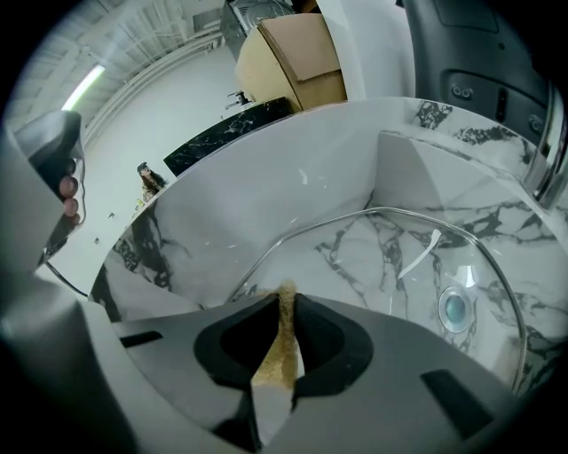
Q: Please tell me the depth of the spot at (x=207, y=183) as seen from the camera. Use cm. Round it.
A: 9 cm
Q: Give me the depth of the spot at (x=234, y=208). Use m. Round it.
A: 0.11 m
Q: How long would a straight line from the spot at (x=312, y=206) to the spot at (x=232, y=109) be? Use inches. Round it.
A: 20 in
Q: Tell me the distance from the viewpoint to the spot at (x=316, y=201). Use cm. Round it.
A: 15 cm
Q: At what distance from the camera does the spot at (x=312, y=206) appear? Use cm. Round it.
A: 15 cm
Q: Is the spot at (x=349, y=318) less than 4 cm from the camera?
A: Nope
